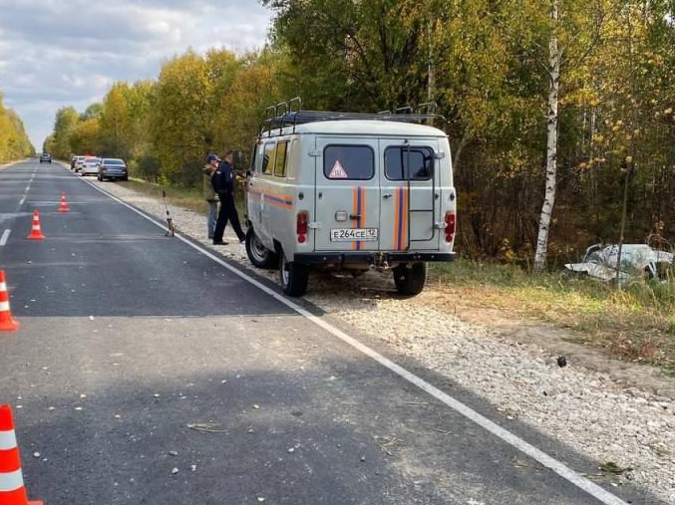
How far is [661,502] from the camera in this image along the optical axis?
12.8 feet

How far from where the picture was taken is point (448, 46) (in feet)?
54.1

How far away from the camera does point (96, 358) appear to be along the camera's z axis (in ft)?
21.7

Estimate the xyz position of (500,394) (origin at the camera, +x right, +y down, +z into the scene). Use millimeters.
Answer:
(1398, 1228, 5752)

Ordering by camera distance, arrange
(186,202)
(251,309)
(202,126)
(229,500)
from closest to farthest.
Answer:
(229,500)
(251,309)
(186,202)
(202,126)

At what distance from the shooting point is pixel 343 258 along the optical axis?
9.04 m

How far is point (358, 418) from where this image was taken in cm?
511

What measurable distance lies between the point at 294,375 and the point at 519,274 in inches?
317

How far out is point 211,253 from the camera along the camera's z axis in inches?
569

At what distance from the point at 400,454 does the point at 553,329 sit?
4384 millimetres

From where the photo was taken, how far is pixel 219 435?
4.72 m

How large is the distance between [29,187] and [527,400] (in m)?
38.4

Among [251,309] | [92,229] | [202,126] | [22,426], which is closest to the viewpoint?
[22,426]

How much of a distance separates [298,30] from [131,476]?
56.4ft

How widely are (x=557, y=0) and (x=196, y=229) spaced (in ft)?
35.6

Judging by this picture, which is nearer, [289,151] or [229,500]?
[229,500]

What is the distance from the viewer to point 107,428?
15.8ft

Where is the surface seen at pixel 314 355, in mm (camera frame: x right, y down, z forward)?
(-235, 1054, 6878)

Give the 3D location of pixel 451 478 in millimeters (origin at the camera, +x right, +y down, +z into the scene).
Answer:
(708, 1410, 4141)

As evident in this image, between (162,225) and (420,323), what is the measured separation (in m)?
13.3

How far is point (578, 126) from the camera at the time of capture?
64.6 feet

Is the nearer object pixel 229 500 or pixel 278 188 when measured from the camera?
pixel 229 500

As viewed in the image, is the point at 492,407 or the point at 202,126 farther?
the point at 202,126
